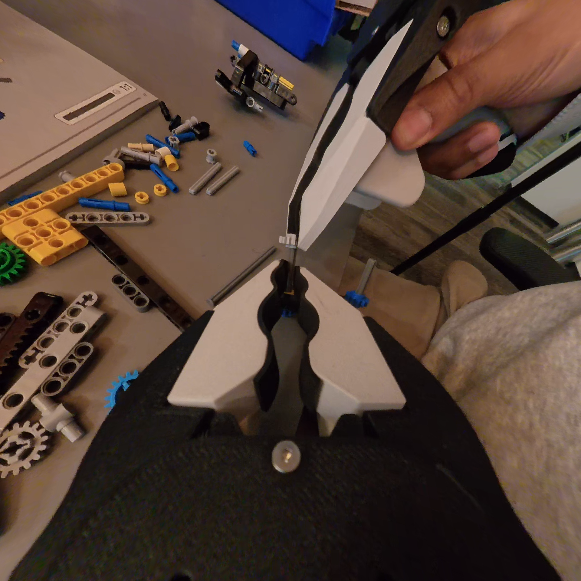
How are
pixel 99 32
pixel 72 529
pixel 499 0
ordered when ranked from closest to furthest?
pixel 72 529, pixel 499 0, pixel 99 32

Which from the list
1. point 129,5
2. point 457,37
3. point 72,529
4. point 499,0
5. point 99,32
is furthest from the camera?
point 129,5

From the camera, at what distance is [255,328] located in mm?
88

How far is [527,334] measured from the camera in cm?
18.4

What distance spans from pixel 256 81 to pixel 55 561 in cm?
31.5

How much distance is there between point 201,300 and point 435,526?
0.440 ft

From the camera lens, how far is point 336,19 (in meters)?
0.32

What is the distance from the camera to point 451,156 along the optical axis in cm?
14.6

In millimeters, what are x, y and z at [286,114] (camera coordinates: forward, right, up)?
(261, -5, 188)

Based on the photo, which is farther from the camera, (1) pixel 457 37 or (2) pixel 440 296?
(2) pixel 440 296

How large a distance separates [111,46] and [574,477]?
1.374 ft

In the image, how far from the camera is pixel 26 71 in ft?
0.53

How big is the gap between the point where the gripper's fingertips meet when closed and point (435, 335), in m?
0.17

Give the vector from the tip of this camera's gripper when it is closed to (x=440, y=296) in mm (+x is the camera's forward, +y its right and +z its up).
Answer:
(140, 180, -21)

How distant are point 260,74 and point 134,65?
0.354 feet

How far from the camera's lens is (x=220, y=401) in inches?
2.53

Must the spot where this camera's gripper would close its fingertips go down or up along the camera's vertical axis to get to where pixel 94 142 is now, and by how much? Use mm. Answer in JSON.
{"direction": "up", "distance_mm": 83}

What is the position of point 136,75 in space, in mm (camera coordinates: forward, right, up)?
(203, -128, 179)

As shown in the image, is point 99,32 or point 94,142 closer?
point 94,142

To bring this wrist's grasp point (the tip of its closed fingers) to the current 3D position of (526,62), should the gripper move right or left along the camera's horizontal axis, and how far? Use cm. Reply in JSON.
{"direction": "right", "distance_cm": 10.4}

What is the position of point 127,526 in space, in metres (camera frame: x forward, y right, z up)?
(0.041, -0.027, -0.040)

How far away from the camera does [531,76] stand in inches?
4.39

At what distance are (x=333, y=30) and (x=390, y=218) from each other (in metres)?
1.28

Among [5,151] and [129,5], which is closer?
[5,151]

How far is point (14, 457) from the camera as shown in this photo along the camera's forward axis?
88mm

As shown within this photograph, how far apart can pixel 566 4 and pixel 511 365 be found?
7.47 inches

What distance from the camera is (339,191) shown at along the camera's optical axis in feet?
0.38
